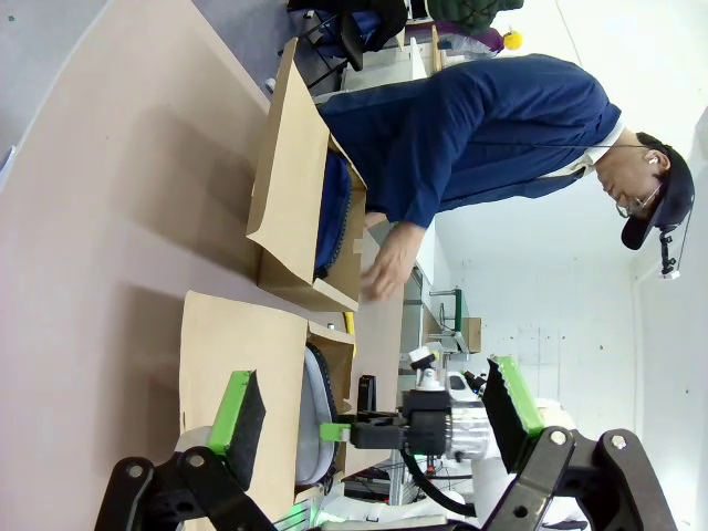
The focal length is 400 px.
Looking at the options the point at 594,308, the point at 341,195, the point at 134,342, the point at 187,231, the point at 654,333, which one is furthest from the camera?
the point at 594,308

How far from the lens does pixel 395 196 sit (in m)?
0.698

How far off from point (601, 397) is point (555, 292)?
1.066 meters

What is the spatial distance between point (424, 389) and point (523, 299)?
11.006ft

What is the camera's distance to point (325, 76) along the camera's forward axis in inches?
91.56

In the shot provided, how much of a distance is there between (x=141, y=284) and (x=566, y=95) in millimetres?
754

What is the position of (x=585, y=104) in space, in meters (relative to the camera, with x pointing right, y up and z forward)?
(0.447, 0.321, 0.637)

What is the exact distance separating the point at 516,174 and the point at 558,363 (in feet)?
9.914

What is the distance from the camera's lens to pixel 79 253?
0.290 m

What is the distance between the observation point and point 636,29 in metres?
1.664

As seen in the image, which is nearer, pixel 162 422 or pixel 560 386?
pixel 162 422

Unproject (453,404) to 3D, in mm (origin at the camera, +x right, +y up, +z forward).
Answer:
(127, -171, 486)

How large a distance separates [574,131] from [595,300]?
317.8 cm

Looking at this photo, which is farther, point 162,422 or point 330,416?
point 330,416

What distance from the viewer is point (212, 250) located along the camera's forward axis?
46.5cm

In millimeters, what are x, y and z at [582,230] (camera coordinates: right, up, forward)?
(1966, 350, 3062)

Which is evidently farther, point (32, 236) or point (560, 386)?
point (560, 386)

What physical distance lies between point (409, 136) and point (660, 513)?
680mm

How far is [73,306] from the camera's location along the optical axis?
0.283 m

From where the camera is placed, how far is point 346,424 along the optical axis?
1.735 feet

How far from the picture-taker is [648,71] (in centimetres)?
186.1

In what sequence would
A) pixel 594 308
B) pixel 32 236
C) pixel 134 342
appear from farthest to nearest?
pixel 594 308 → pixel 134 342 → pixel 32 236

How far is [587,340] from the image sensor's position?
123.89 inches
